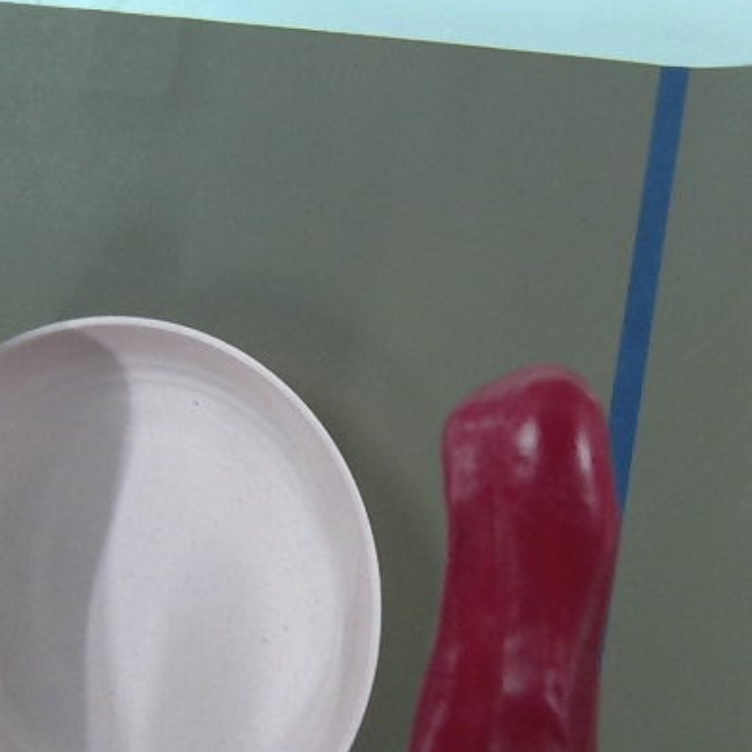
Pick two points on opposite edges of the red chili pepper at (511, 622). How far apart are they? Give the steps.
Real size ≈ 2.8 cm
Endpoints: (440, 616), (605, 632)
Size in pixels = sqrt((605 - 440)^2 + (632 - 616)^2) = 166 px
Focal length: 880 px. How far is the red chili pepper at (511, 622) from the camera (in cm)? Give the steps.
Depth = focal length * real size / size in pixels = 880 * 2.8 / 166 = 14.8 cm
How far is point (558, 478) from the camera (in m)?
0.145
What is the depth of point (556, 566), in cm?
14.3
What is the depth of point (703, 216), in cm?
31.7
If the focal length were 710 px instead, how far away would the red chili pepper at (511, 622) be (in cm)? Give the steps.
Depth = focal length * real size / size in pixels = 710 * 2.8 / 166 = 12.0 cm
